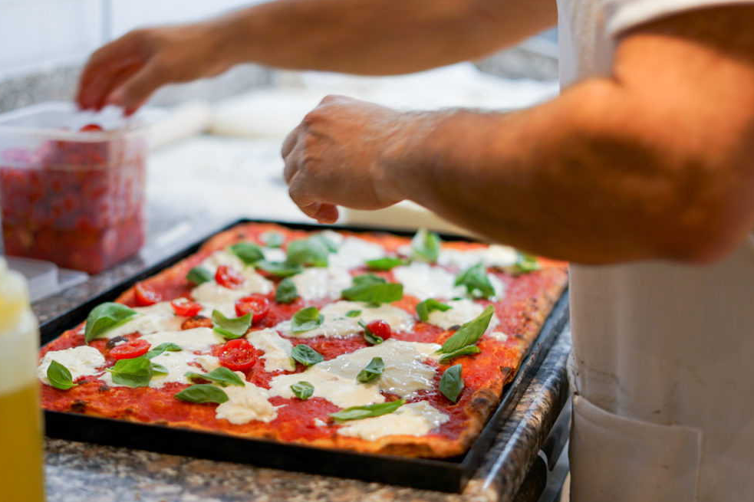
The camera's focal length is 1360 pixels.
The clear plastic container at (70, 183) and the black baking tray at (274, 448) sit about 48 cm from each other.
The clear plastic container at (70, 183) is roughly 20 cm across.
